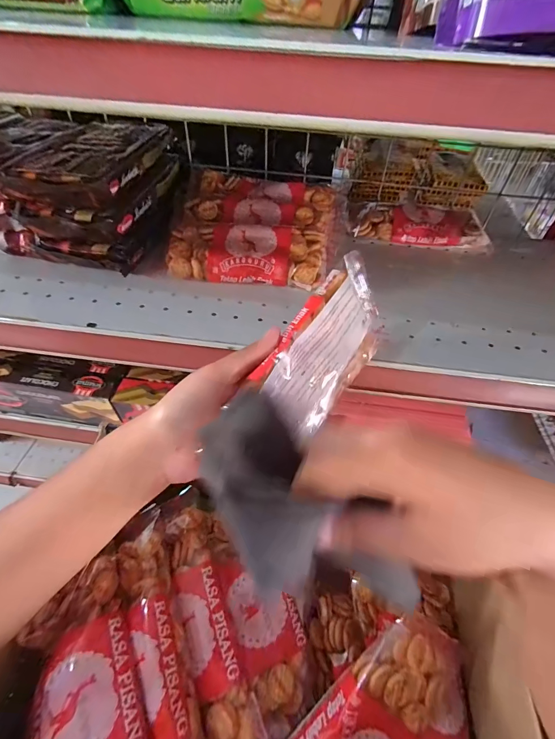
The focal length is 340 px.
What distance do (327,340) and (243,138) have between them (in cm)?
45.3

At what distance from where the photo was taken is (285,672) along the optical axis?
281 millimetres

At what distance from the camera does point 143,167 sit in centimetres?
39.7

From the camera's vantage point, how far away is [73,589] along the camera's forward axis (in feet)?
0.853

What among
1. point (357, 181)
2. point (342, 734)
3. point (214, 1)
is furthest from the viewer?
point (357, 181)

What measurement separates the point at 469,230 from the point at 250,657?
1.765 ft

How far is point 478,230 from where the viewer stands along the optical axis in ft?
1.463

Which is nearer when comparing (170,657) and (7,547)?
(7,547)

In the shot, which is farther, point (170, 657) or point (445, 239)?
point (445, 239)

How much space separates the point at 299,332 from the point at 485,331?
0.213 meters

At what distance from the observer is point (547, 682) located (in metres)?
0.215

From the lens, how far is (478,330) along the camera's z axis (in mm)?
338

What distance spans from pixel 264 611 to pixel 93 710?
135 mm

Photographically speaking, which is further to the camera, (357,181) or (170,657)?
(357,181)

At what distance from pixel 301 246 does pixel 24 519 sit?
1.106ft

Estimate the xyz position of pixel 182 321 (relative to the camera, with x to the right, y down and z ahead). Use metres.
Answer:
(-0.094, -0.047, 0.332)

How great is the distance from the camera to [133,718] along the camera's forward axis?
0.727 ft

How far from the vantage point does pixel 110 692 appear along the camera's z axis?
22.5 cm

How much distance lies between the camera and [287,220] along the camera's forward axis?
40.4cm

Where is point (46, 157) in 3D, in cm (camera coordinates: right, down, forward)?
(-23.8, -21.9, 34.7)

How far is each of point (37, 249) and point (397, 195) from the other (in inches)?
23.19

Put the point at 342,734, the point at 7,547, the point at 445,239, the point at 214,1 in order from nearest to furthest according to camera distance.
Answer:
the point at 7,547 < the point at 342,734 < the point at 214,1 < the point at 445,239

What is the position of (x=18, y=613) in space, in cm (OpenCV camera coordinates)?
(-17.0, 16.0, 22.0)
